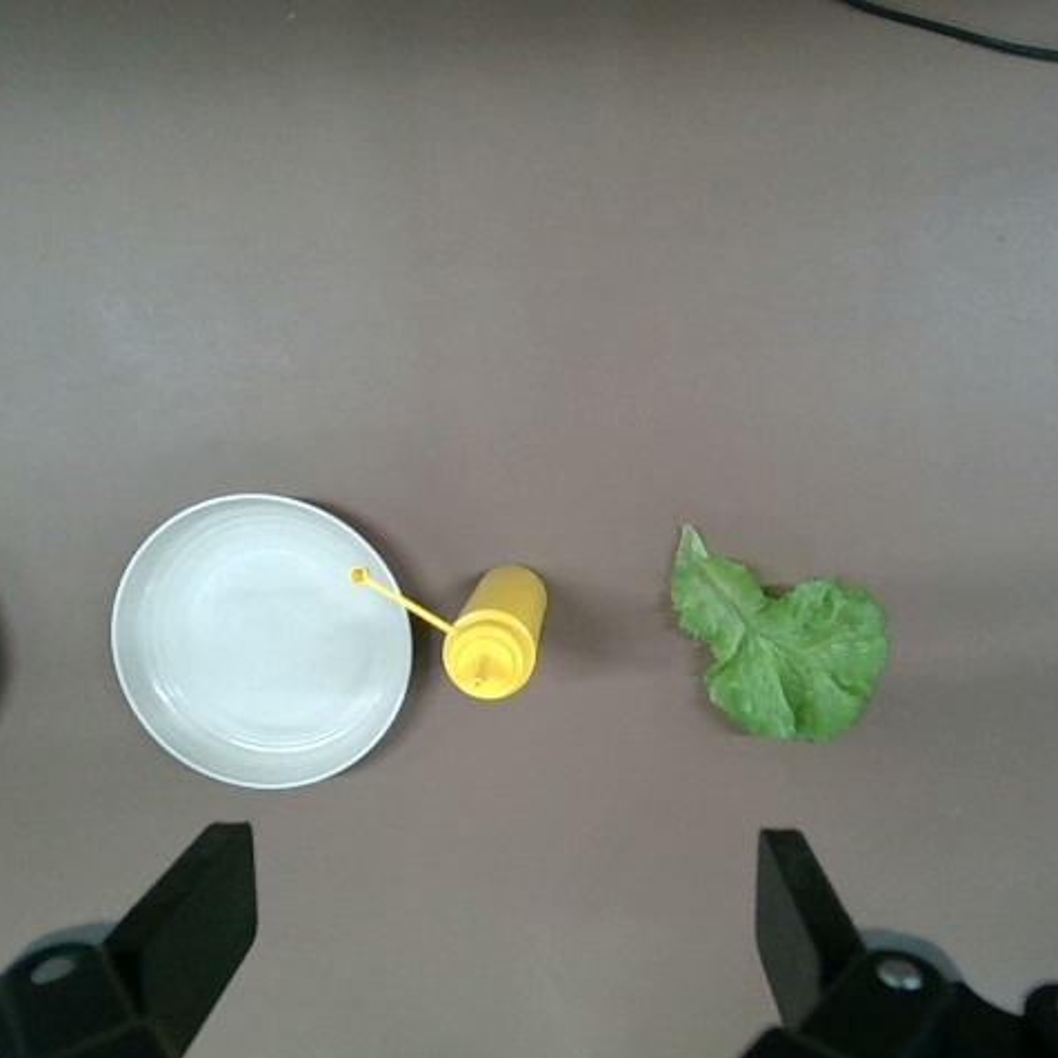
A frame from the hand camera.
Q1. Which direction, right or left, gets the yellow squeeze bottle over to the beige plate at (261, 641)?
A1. left

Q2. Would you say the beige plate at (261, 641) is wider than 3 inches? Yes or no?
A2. yes

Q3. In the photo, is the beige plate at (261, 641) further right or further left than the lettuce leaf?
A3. left

